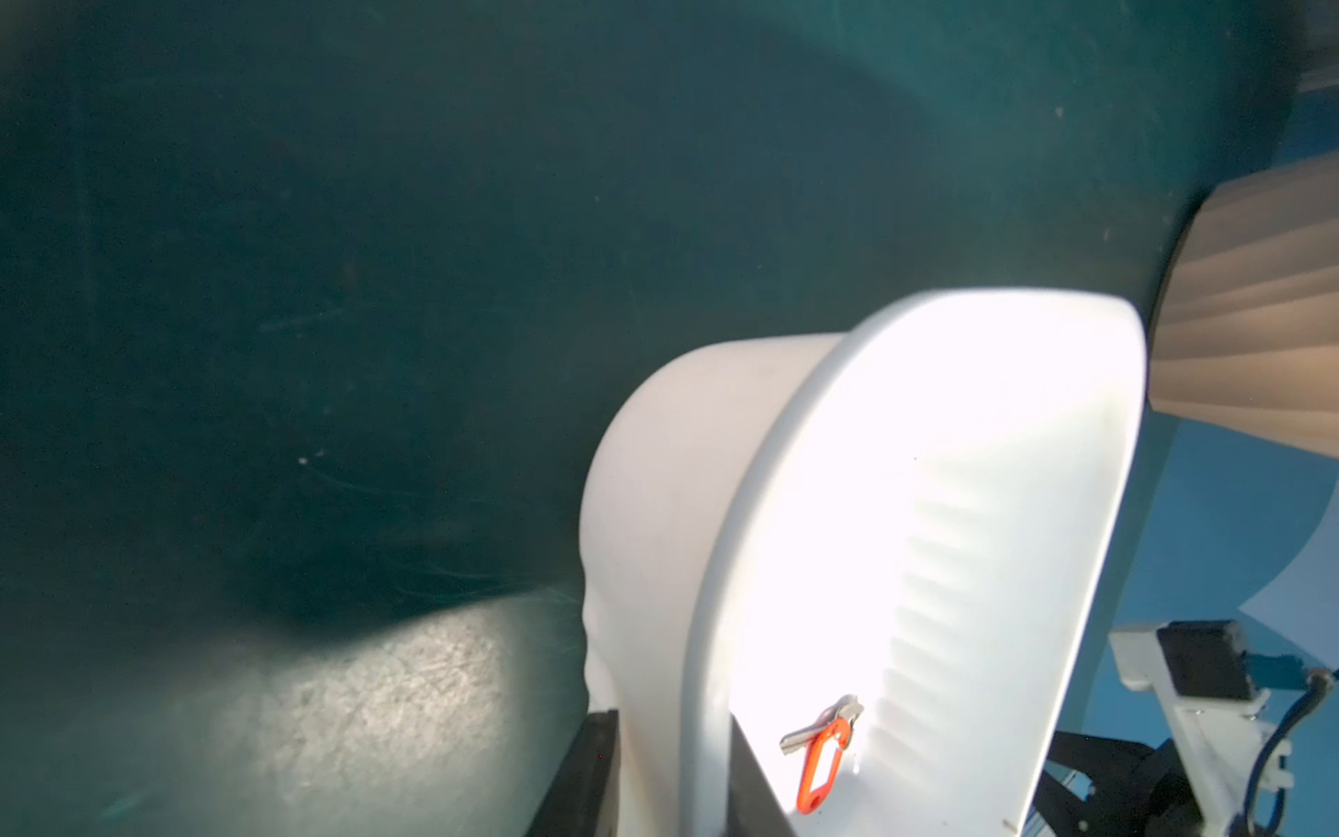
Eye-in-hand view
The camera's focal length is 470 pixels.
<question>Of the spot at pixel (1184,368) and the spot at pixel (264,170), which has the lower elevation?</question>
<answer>The spot at pixel (264,170).</answer>
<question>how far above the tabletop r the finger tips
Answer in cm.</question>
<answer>4 centimetres.</answer>
